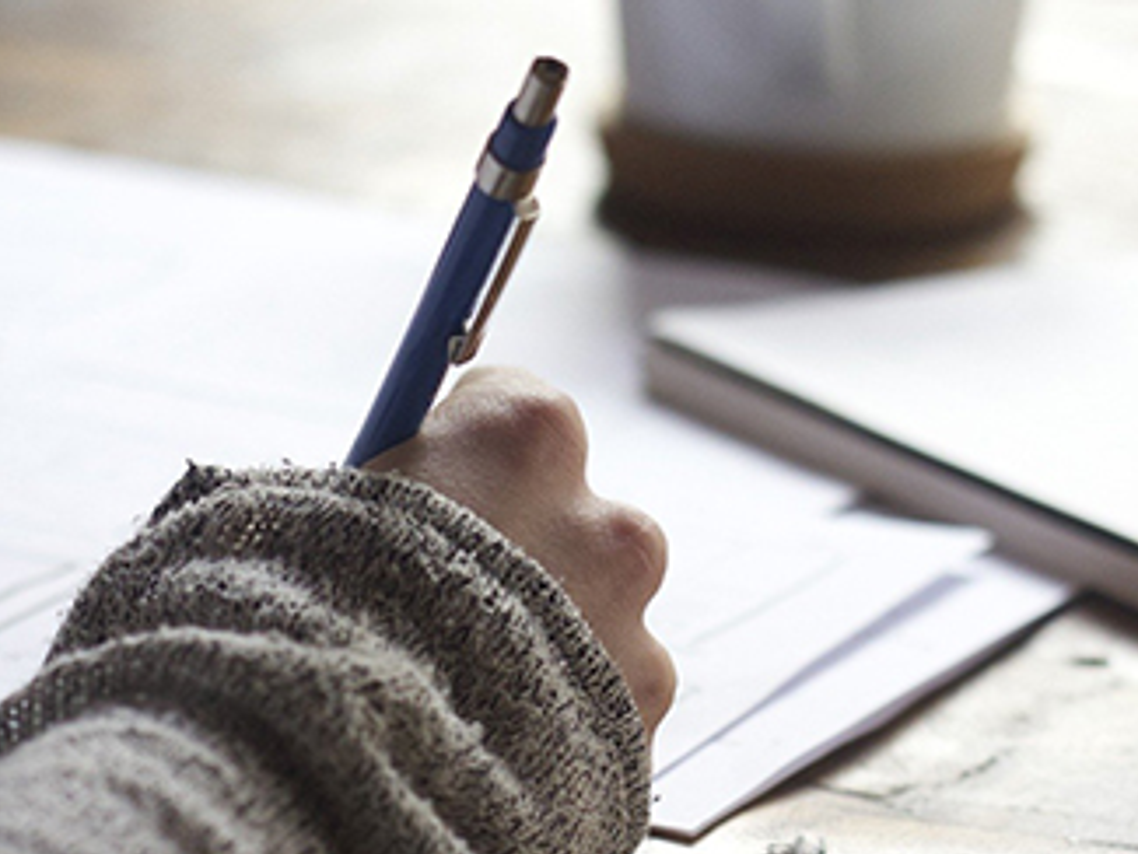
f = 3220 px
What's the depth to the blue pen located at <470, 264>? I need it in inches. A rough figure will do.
roughly 26 in

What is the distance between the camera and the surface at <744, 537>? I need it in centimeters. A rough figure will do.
roughly 81 cm

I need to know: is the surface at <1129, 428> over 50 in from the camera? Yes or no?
no

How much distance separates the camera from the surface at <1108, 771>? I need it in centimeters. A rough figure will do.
roughly 70 cm

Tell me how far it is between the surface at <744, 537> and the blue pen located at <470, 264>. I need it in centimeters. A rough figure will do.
roughly 18 cm

